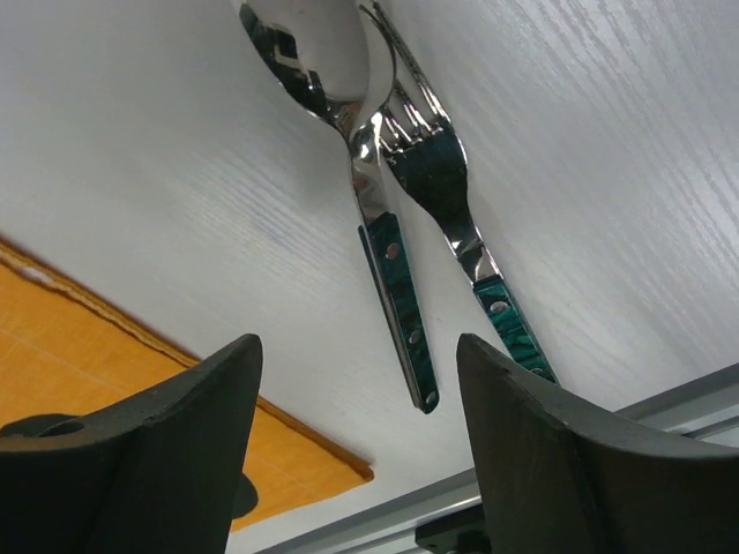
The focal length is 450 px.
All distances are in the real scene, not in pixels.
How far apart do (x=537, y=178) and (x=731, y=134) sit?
57 mm

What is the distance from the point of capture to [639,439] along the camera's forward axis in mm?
69

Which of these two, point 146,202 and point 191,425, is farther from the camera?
point 146,202

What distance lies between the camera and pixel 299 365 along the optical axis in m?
0.219

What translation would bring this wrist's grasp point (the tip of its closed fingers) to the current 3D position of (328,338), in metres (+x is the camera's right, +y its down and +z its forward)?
(-0.015, 0.006, 0.057)

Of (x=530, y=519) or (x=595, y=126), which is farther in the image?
(x=595, y=126)

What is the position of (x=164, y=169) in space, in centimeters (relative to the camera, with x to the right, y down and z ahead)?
(-7.1, -3.9, 15.6)

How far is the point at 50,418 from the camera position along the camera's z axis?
0.261m

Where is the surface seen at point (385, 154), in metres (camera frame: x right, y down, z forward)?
(0.005, -0.041, 0.146)

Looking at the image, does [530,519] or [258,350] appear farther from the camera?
[258,350]

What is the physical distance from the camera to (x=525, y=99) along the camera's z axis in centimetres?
13.3

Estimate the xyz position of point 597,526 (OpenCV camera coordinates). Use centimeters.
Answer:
(3.2, 3.5, 6.3)

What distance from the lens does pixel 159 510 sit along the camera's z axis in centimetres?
7.5

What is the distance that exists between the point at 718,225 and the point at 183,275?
0.202 meters

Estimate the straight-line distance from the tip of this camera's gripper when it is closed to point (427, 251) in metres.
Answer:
0.046

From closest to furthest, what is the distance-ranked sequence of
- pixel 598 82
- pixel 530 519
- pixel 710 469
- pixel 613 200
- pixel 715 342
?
pixel 710 469
pixel 530 519
pixel 598 82
pixel 613 200
pixel 715 342

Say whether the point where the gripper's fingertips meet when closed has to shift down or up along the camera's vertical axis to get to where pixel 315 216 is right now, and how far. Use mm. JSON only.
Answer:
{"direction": "up", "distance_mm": 44}

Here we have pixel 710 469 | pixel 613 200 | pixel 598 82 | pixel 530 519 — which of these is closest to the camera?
pixel 710 469

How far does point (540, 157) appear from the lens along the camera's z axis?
14.5 cm

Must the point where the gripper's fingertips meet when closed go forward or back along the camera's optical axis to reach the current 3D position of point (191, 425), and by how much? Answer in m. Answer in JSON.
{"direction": "back", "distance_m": 0.061}

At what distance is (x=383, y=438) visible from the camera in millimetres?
257

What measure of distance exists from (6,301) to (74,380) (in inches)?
2.23

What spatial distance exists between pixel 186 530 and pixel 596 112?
151 millimetres

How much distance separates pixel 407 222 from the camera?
0.164 metres

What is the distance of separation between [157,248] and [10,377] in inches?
5.35

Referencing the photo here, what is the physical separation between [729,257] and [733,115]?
5.7cm

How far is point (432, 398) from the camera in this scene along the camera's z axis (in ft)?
0.709
